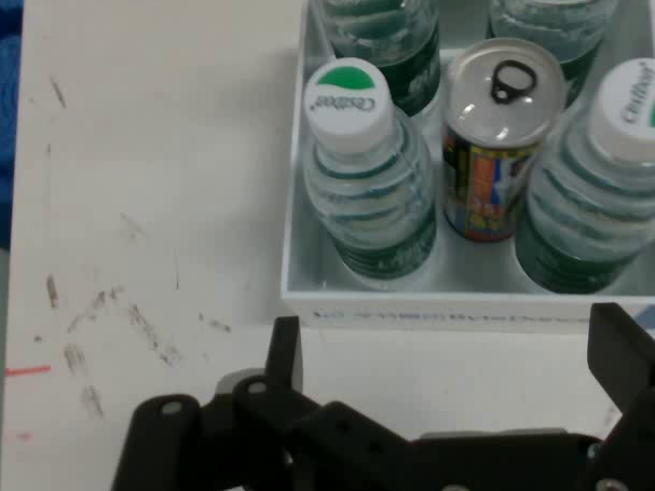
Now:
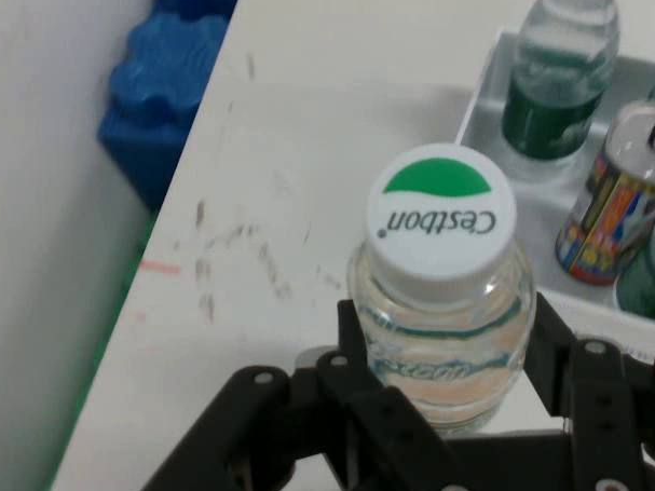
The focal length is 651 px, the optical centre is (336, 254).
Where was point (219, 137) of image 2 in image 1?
[46, 194]
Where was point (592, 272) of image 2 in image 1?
[487, 233]
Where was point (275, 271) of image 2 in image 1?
[154, 333]
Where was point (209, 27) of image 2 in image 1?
[10, 51]
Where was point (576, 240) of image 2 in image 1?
[458, 208]
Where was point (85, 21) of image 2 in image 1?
out of view
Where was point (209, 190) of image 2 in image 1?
[54, 261]
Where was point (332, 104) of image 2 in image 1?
[161, 113]
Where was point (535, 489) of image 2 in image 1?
on the gripper
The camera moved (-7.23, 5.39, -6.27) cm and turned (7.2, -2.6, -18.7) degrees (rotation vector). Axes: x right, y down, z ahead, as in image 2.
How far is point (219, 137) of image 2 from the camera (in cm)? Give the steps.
In image 1: (46, 194)
Lens distortion: small
Without the rotation = (46, 194) rotated by (-7.2, 2.6, 18.7) degrees = (104, 193)
Shift in x = 104 − 219 = -115 px
Pixels from centre = 104 − 336 = -232 px
Depth = (focal length × move right − pixels from centre × move ahead) ÷ shift = (651 × (-7.23) − (-232) × (-6.27)) ÷ (-115) = (-4706.73 − 1454.64) ÷ (-115) = -6161.37 ÷ (-115) = 53.6 cm
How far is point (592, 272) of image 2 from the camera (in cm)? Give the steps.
In image 1: (487, 233)
Lens distortion: small
Without the rotation = (487, 233) rotated by (-7.2, 2.6, 18.7) degrees = (505, 369)
Shift in y = 369 − 272 = 97 px
Pixels from centre = 369 − 254 = 115 px
Depth = (focal length × move down − pixels from centre × move ahead) ÷ shift = (651 × 5.39 − 115 × (-6.27)) ÷ 97 = (3508.89 − (-721.05)) ÷ 97 = 4229.94 ÷ 97 = 43.6 cm
